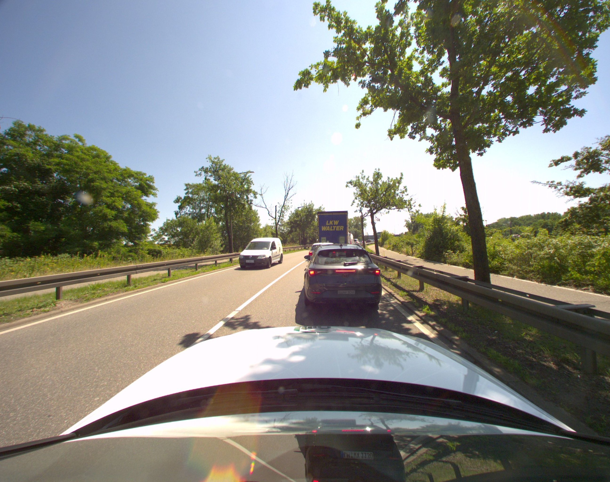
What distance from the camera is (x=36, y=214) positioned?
16.4 metres

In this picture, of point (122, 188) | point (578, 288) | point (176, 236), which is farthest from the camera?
point (176, 236)

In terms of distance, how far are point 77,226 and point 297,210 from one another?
26760mm

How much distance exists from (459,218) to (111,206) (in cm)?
2878

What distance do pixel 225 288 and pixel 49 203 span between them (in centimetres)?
1941

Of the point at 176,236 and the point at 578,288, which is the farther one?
the point at 176,236

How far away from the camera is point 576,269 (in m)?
6.06

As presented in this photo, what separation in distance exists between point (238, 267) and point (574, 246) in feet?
44.9

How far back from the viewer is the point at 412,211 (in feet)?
46.8

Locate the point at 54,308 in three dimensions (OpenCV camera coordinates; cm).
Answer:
(-563, 151, 506)

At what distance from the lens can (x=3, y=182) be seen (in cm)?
1777

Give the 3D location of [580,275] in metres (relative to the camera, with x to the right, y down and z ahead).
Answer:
(7.14, 0.93, 6.01)

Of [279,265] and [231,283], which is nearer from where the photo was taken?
[231,283]

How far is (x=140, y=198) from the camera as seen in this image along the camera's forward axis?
24.1 m

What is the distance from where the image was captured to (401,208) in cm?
1438

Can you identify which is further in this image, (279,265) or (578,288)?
(279,265)

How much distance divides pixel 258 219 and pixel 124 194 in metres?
15.6

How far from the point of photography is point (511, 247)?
334 inches

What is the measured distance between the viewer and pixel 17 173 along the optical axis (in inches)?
677

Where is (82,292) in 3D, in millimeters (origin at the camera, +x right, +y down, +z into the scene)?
(-6651, 1537, 6694)

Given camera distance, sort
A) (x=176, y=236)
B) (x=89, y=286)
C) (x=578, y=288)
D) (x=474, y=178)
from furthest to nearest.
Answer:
(x=176, y=236), (x=89, y=286), (x=578, y=288), (x=474, y=178)

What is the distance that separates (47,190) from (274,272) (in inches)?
778

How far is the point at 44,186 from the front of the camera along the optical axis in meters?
17.2
